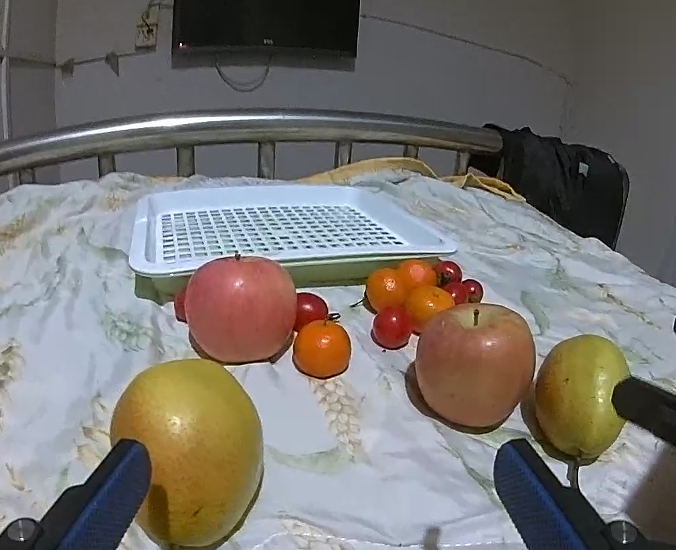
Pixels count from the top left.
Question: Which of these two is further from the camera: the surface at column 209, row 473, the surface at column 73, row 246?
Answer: the surface at column 73, row 246

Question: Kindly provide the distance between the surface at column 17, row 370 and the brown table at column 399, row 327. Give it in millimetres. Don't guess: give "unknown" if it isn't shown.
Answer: unknown

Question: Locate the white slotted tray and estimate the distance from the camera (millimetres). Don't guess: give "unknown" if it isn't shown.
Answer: column 291, row 226, 488 mm

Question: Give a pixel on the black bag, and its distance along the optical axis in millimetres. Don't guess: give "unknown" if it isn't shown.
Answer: column 561, row 175, 890 mm

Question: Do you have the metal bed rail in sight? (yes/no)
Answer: yes

